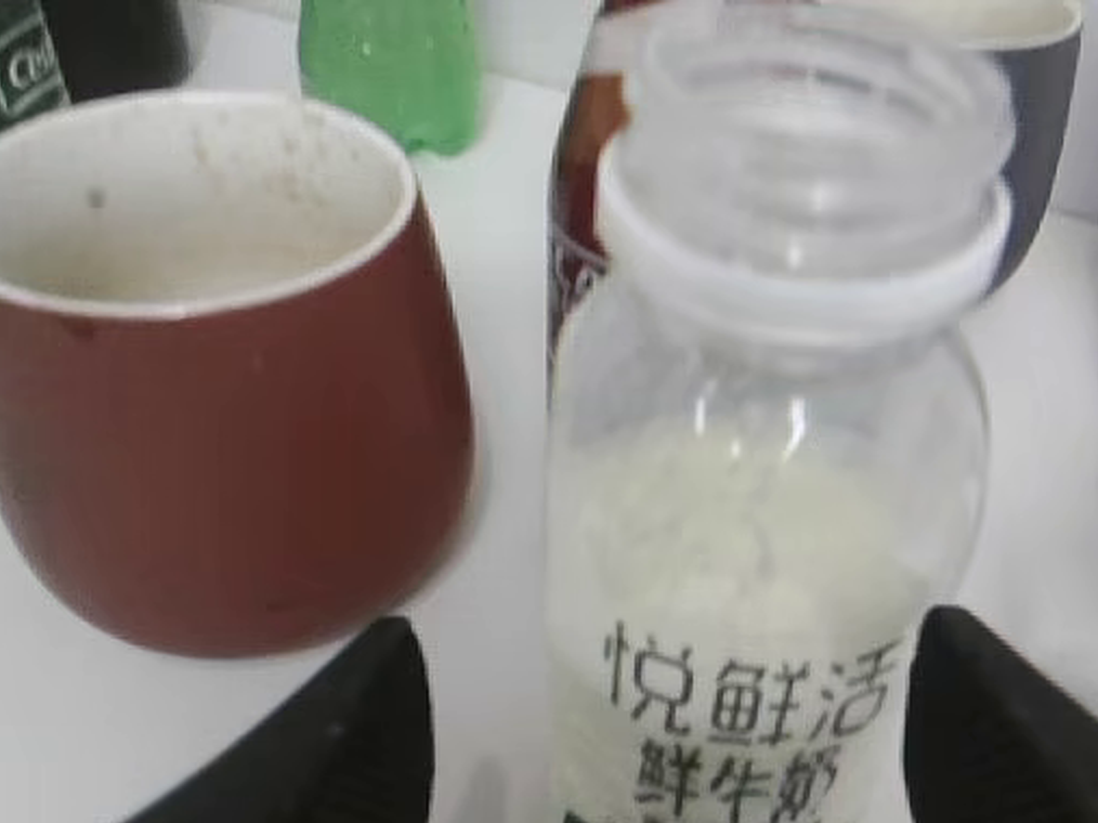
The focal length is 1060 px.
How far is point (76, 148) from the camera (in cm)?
19.6
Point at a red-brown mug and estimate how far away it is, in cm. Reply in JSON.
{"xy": [232, 442], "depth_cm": 16.8}
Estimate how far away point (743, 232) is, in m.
0.096
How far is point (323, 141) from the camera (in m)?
0.208
